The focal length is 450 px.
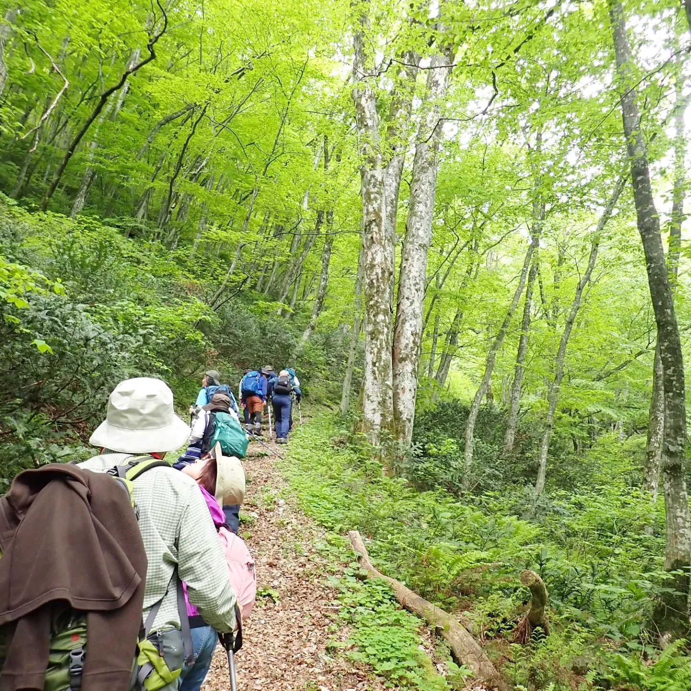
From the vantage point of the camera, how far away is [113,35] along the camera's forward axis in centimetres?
1181

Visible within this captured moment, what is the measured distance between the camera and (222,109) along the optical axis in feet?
50.0

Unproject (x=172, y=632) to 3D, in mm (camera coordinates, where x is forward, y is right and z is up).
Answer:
(1783, -686, -1143)

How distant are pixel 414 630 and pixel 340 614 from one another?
29.4 inches

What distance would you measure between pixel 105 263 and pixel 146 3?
402 inches

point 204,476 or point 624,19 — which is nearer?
point 204,476

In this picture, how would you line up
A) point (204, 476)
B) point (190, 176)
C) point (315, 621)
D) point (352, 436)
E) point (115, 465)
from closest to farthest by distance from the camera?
point (115, 465), point (204, 476), point (315, 621), point (352, 436), point (190, 176)

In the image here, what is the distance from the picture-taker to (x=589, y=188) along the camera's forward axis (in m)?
8.72

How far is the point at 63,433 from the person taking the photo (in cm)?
540

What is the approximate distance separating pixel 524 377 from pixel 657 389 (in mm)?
9369

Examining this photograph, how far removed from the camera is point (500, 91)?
7.95 metres

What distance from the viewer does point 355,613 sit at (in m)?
4.52

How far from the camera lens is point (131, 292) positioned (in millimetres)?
9102

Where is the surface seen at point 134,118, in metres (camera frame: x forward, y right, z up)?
(15.91, -7.50, 8.05)

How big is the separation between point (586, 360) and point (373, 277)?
38.0 ft

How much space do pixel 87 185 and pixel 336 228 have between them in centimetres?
986

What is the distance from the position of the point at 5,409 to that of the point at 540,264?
1810 cm

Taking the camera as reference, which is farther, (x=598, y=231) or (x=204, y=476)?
(x=598, y=231)

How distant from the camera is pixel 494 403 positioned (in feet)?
72.1

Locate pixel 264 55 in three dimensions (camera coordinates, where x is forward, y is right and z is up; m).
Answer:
(14.30, -2.60, 9.25)

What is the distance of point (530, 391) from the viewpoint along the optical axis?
73.4ft

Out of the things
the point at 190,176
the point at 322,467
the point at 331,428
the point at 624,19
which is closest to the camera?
the point at 624,19

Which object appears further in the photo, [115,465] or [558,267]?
[558,267]
